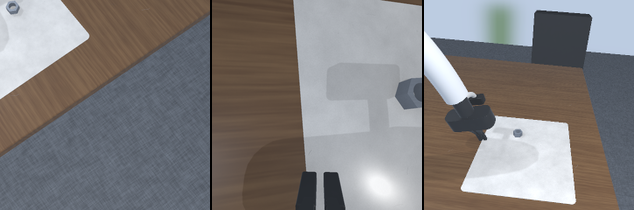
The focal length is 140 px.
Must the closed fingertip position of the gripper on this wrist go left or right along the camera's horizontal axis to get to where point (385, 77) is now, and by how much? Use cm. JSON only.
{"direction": "right", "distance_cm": 6.1}

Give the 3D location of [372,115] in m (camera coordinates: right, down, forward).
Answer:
(0.048, 0.009, 0.125)

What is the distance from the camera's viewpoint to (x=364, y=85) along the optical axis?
12.7 centimetres

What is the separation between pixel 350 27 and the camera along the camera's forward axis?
0.432ft

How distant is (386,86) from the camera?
0.436 feet

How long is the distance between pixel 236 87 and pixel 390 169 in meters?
0.139

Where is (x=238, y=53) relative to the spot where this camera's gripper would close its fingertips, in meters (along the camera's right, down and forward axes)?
(-0.060, -0.087, 0.009)

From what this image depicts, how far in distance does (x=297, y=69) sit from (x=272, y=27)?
0.040 metres

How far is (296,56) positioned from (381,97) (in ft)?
0.272

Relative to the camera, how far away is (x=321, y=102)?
11.5cm

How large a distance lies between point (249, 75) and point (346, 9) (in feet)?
0.350

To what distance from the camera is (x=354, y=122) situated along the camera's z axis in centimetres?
12.0

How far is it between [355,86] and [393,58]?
52 millimetres

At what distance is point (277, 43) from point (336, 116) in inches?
2.98

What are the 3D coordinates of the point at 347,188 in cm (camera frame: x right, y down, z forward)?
(2.4, 6.4, 11.1)

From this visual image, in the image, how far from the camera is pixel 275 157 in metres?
0.101

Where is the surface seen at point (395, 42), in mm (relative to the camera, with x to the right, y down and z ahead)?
(78, -62, 143)

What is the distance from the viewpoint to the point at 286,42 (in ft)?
0.376

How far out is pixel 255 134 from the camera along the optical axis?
0.100 metres

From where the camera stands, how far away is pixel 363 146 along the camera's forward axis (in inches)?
4.68

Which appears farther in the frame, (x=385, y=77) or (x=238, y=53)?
(x=385, y=77)
